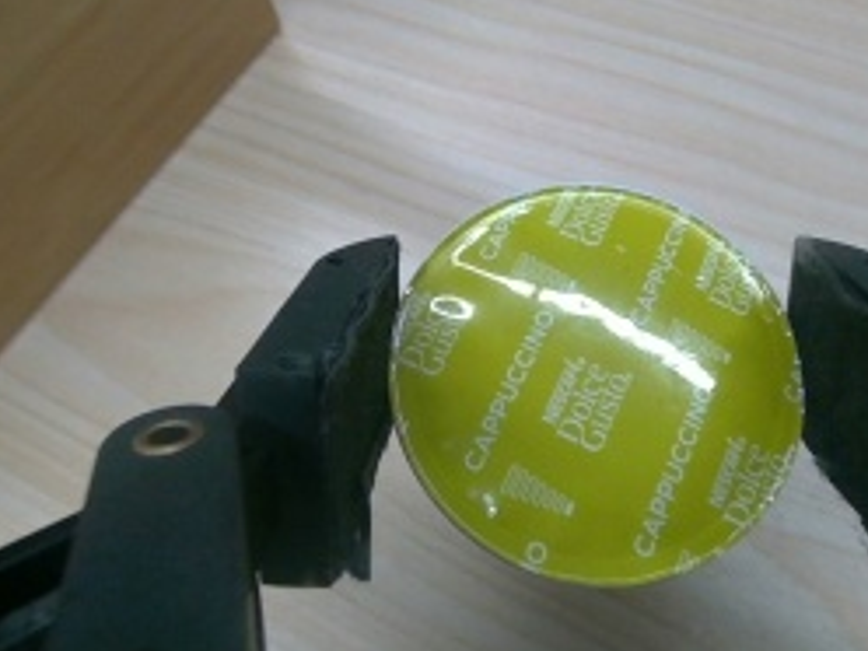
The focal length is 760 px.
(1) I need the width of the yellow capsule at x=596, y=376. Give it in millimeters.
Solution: Somewhere near 45 mm.
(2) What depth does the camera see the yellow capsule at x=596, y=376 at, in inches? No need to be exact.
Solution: It's roughly 3 in from the lens.
